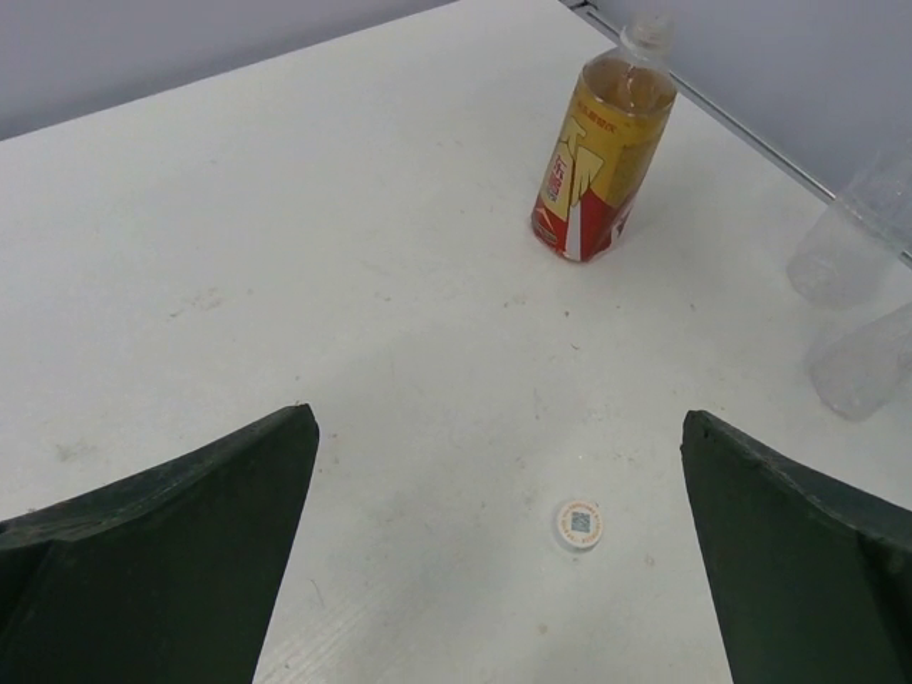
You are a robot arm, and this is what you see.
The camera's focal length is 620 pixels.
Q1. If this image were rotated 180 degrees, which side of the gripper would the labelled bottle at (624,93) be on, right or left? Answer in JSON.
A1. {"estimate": "left"}

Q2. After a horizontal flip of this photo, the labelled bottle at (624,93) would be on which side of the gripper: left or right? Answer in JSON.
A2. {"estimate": "left"}

